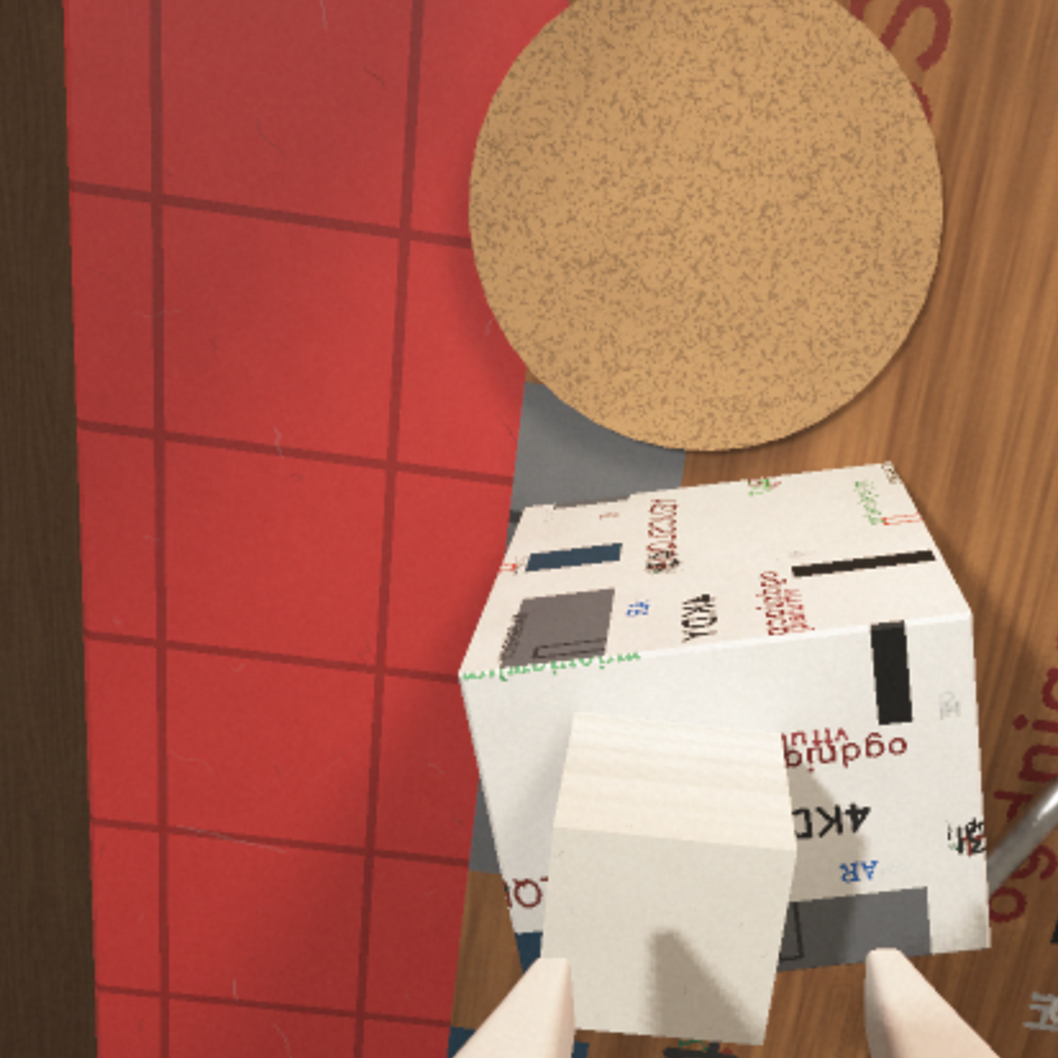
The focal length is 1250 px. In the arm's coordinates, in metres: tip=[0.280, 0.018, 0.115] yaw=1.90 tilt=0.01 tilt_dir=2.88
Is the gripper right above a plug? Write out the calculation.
Plug: pixel (1031, 826)
Where the gripper would land: (715, 856)
Gap right in the picture ≈ 0.078 m
Gap up in the picture ≈ -0.071 m (measured parallel to the ground, though from here the point appears above the landing spot)
Picture right, in the arm's axes = (cos(yaw), sin(yaw)) = (cos(1.90), sin(1.90)) = (-0.323, 0.946)
Picture up, in the arm's axes = (-sin(yaw), cos(yaw)) = (-0.946, -0.323)
Move = gap right * picture right + gap up * picture up = 0.078 * (-0.323, 0.946) + (-0.071) * (-0.946, -0.323) = (0.042, 0.097) m
New position = tip + move = (0.280, 0.018) + (0.042, 0.097) = (0.322, 0.115) m
Length of the move = sqrt(0.042^2 + 0.097^2) = 0.106 m
Lined up (within 0.02 m)? 0.106 >= 0.02, so no
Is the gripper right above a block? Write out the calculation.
Block: pixel (669, 877)
Where the gripper would land: (715, 856)
Gap right in the picture ≈ -0.007 m
Gap up in the picture ≈ -0.004 m
Picture right, in the arm's axes = (cos(yaw), sin(yaw)) = (cos(1.90), sin(1.90)) = (-0.323, 0.946)
Picture up, in the arm's axes = (-sin(yaw), cos(yaw)) = (-0.946, -0.323)
Move = gap right * picture right + gap up * picture up = -0.007 * (-0.323, 0.946) + (-0.004) * (-0.946, -0.323) = (0.006, -0.005) m
New position = tip + move = (0.280, 0.018) + (0.006, -0.005) = (0.286, 0.013) m
Length of the move = sqrt(0.006^2 + (-0.005)^2) = 0.008 m
Lined up (within 0.02 m)? 0.008 < 0.02, so yes
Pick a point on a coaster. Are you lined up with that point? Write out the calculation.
Coaster: pixel (705, 206)
Where the gripper would land: (715, 856)
Gap right in the picture ≈ 0.001 m
Gap up in the picture ≈ 0.078 m
Picture right, in the arm's axes = (cos(yaw), sin(yaw)) = (cos(1.90), sin(1.90)) = (-0.323, 0.946)
Picture up, in the arm's axes = (-sin(yaw), cos(yaw)) = (-0.946, -0.323)
Move = gap right * picture right + gap up * picture up = 0.001 * (-0.323, 0.946) + 0.078 * (-0.946, -0.323) = (-0.074, -0.024) m
New position = tip + move = (0.280, 0.018) + (-0.074, -0.024) = (0.206, -0.006) m
Length of the move = sqrt((-0.074)^2 + (-0.024)^2) = 0.078 m
Lined up (within 0.02 m)? 0.078 >= 0.02, so no
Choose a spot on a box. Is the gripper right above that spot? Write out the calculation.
Box: pixel (764, 649)
Where the gripper would land: (715, 856)
Gap right in the picture ≈ 0.008 m
Gap up in the picture ≈ 0.015 m
Picture right, in the arm's axes = (cos(yaw), sin(yaw)) = (cos(1.90), sin(1.90)) = (-0.323, 0.946)
Picture up, in the arm's axes = (-sin(yaw), cos(yaw)) = (-0.946, -0.323)
Move = gap right * picture right + gap up * picture up = 0.008 * (-0.323, 0.946) + 0.015 * (-0.946, -0.323) = (-0.017, 0.003) m
New position = tip + move = (0.280, 0.018) + (-0.017, 0.003) = (0.263, 0.021) m
Length of the move = sqrt((-0.017)^2 + 0.003^2) = 0.017 m
Lined up (within 0.02 m)? 0.017 < 0.02, so yes
